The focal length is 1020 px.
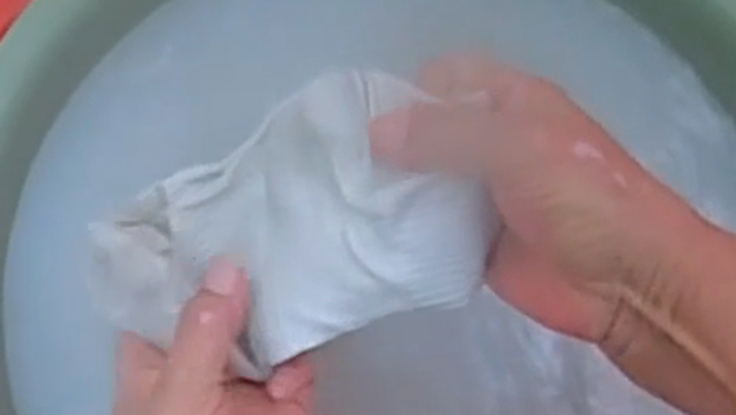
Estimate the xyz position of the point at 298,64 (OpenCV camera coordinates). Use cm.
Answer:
(-4.0, -8.1, 57.1)

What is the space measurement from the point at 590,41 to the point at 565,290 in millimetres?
229

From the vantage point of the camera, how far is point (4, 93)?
48.8 centimetres

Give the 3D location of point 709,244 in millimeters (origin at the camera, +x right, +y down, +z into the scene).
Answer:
(114, 12, 363)

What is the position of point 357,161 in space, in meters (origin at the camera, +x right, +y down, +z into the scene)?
(-0.005, -0.017, 0.380)

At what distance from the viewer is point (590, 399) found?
0.519m

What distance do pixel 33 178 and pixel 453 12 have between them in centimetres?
24.8

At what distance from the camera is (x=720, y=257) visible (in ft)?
1.185

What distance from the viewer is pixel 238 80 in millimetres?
560

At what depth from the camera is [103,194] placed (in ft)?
1.736

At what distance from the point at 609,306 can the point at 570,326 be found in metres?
0.020

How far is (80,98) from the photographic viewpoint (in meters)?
0.518

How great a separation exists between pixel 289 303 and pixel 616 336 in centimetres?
12.0

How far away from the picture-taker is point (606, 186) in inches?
13.91

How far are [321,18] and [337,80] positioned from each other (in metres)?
0.187

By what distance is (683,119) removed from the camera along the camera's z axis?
0.561m

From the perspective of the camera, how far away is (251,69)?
0.561 meters
